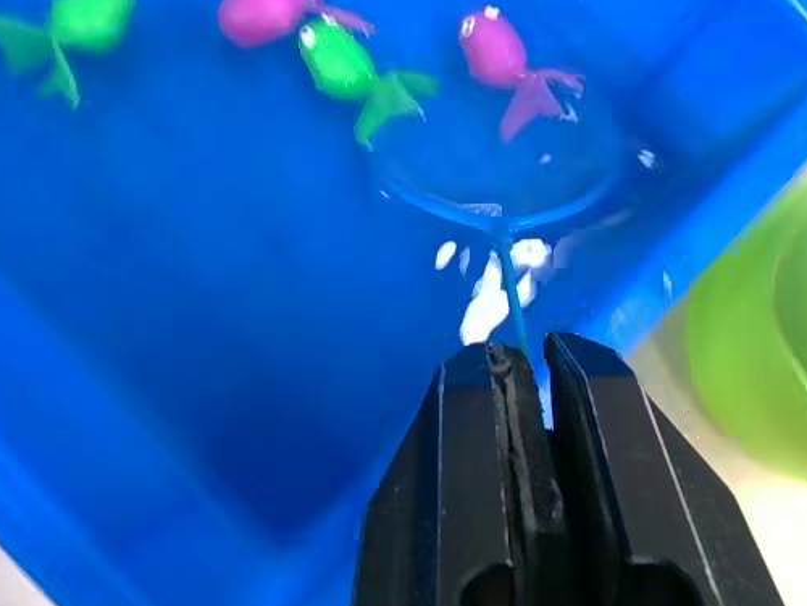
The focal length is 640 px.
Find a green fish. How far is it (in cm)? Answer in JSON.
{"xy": [341, 65], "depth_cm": 17.8}
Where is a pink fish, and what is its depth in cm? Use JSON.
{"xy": [262, 8], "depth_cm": 17.7}
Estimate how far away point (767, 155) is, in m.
0.136
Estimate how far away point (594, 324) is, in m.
0.120
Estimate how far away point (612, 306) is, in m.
0.121
